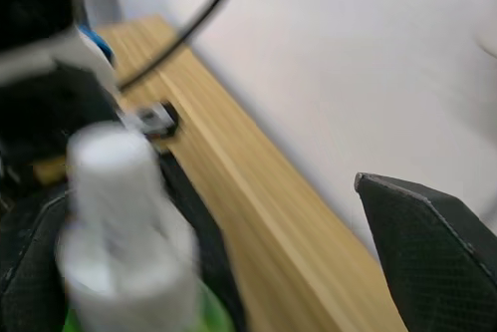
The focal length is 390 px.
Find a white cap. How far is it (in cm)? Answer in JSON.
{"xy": [126, 249], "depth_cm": 6.9}
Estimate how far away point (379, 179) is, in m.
0.092
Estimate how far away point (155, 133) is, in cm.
13.8
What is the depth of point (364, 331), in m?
0.222
